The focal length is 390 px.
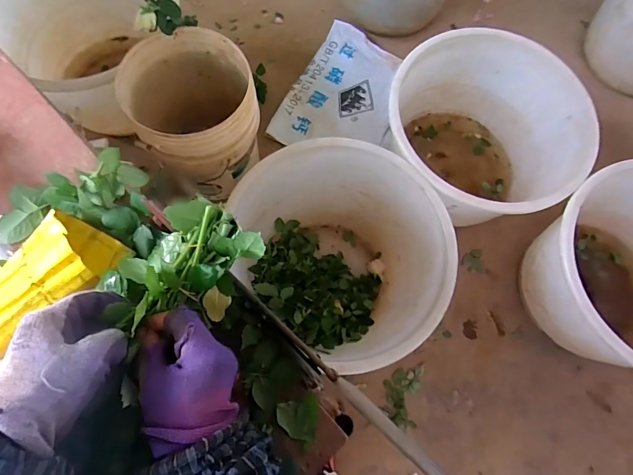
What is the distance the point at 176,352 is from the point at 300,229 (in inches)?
36.92

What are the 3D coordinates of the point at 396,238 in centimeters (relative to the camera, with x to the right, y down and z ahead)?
(23.0, 0.4, 113.1)

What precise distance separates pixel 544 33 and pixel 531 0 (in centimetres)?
16.7

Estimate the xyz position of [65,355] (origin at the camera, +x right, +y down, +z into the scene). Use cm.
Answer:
(-16.7, 7.8, 26.1)

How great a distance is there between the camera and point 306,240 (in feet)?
4.01

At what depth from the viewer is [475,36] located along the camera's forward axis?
1043mm

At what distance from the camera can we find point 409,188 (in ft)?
3.19

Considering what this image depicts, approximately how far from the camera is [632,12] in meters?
1.12

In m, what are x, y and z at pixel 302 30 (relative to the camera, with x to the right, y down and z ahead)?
(-0.055, -0.812, 1.541)

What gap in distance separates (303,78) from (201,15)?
485mm

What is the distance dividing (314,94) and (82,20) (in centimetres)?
81.3

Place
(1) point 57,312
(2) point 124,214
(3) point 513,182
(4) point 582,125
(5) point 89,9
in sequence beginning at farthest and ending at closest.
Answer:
(5) point 89,9
(3) point 513,182
(4) point 582,125
(2) point 124,214
(1) point 57,312

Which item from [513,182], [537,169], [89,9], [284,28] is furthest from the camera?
[284,28]

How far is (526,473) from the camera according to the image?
3.813ft

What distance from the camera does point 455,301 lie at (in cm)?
124.6

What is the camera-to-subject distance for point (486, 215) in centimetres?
101.3

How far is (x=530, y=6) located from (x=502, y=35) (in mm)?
907

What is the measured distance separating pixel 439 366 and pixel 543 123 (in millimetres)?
737

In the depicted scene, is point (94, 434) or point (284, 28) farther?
point (284, 28)

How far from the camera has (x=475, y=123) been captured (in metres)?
1.30

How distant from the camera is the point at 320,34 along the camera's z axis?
60.29 inches

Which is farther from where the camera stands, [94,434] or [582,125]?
[582,125]

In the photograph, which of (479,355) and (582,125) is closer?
(582,125)
